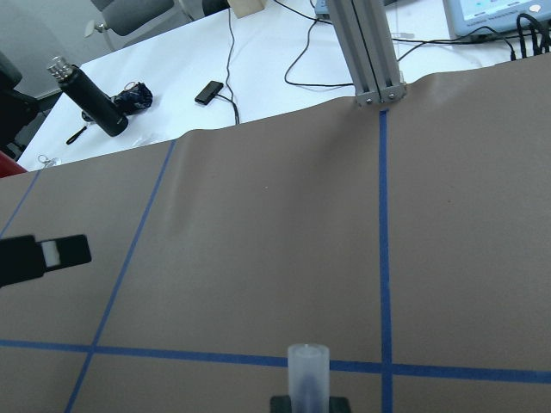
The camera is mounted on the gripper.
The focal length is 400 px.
Work out how far the spot at column 543, row 372 is from the camera's viewpoint. In m, please.
=> 0.330
Work out how far the spot at column 520, row 163 is from the camera's viewpoint. In m, please.
=> 0.443
Work out how far the spot at column 367, row 234 is from the camera's viewpoint. In m, please.
=> 0.474
Work out how far the spot at column 108, row 58 is from the camera's viewpoint. In m, please.
=> 1.456
Work out how far the spot at column 173, row 267 is from the camera's viewpoint. In m, please.
=> 0.577
Work out how far the spot at column 459, row 372 is from the camera's viewpoint. In m, please.
=> 0.355
